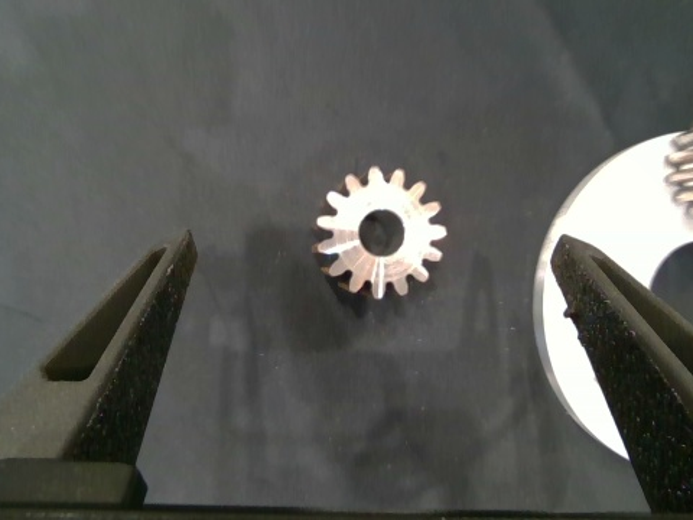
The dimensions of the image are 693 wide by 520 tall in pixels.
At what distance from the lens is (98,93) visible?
6.37 inches

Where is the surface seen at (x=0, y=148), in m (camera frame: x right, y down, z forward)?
(-0.119, -0.039, 0.157)

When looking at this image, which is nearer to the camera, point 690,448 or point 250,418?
point 690,448

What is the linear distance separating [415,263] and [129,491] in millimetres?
117

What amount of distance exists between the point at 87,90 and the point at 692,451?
0.19 m

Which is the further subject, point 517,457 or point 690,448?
point 517,457

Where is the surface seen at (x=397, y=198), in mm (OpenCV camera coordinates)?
(18, -21, 161)

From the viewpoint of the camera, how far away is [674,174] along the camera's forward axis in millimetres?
188

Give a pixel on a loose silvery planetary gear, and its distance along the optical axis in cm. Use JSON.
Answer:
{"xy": [378, 233], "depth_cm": 17.7}

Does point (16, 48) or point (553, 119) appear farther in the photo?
point (553, 119)

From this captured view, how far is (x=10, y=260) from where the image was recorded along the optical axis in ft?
0.52

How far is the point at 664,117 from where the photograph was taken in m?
0.20

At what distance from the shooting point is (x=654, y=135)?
19.6cm

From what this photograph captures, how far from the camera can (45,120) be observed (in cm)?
15.9

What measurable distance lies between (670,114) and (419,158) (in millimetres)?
111

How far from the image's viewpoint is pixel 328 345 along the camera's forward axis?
17.6 centimetres

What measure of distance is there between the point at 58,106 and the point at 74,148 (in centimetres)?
1.5

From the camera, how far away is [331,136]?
0.573ft
